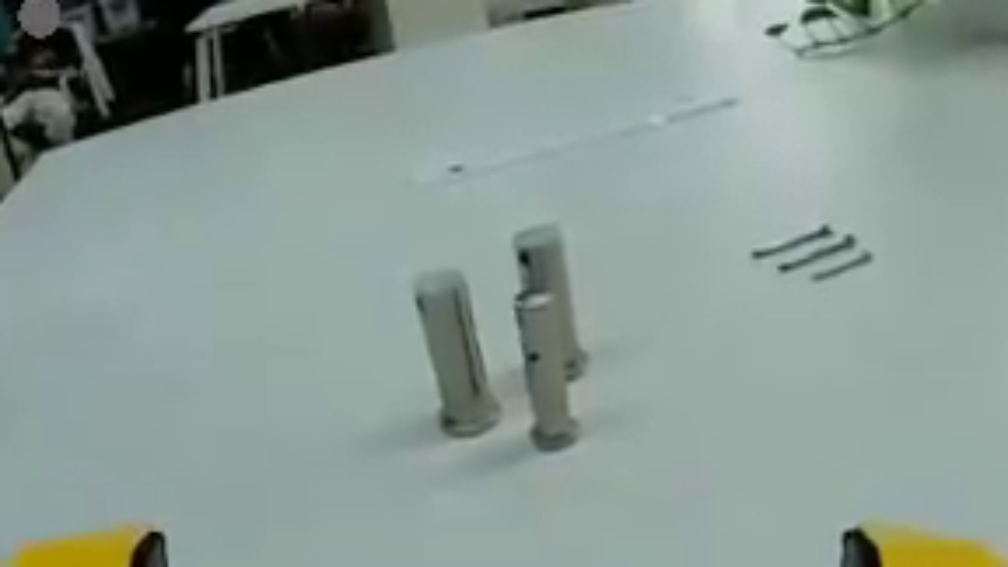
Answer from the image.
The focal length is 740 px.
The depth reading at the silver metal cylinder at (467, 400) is 281 mm.
